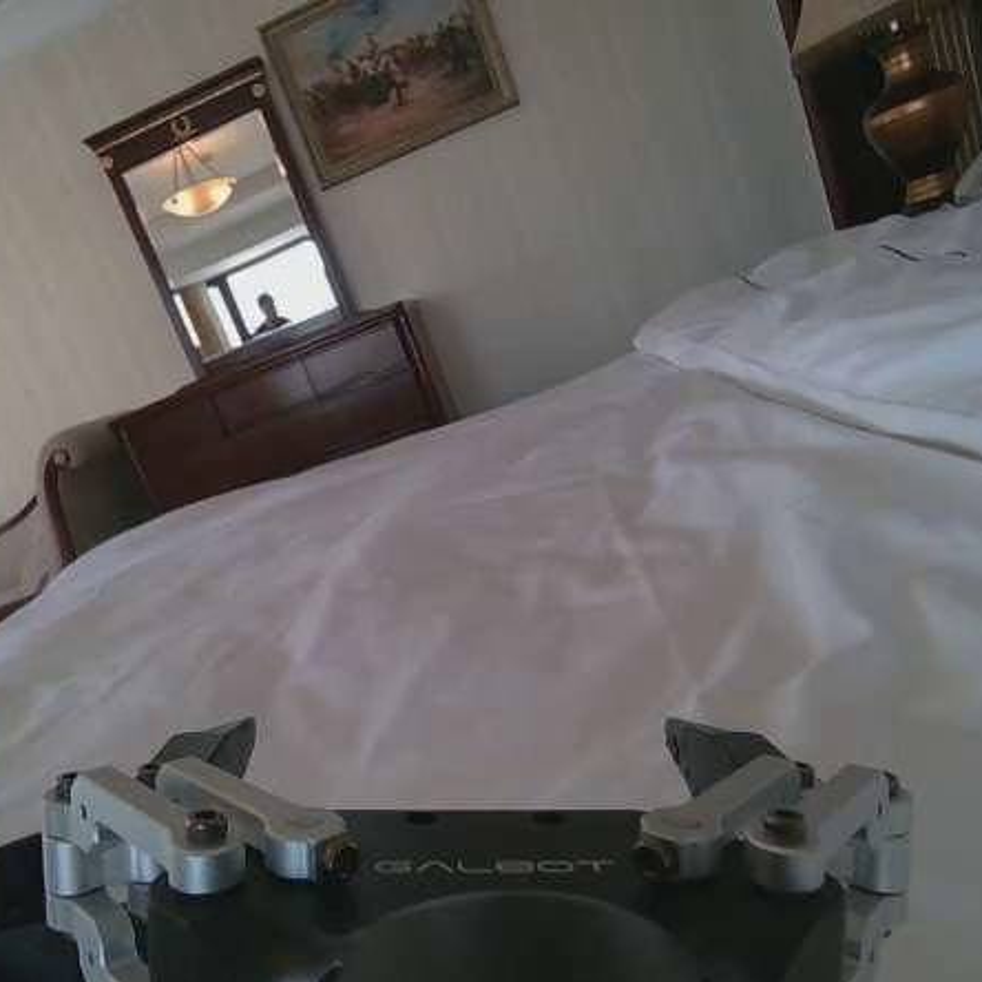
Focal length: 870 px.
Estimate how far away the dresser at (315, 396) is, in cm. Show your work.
True span: about 115.7 cm
Endpoints: (132, 459), (429, 358)
Span in pixels = sqrt((429 - 132)^2 + (459 - 358)^2) = 314 px
Distance = focal length * true span / span in pixels = 870 * 115.7 / 314 = 320.6 cm
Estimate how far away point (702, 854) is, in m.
0.118
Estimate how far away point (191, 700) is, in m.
0.599
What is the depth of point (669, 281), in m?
3.283
